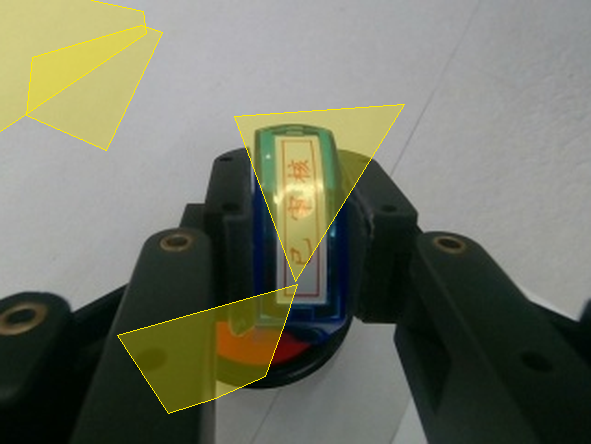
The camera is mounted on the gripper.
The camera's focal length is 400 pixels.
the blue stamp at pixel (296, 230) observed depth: 9.5 cm.
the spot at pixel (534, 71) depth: 21.1 cm.
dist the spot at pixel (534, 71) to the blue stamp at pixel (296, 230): 18.5 cm.
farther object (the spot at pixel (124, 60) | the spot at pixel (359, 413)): The spot at pixel (124, 60).
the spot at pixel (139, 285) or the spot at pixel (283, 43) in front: The spot at pixel (139, 285).
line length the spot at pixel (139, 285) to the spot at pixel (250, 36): 16.1 cm.
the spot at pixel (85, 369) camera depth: 6.3 cm.
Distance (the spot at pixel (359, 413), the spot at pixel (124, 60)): 17.4 cm.
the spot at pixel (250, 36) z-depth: 19.1 cm.
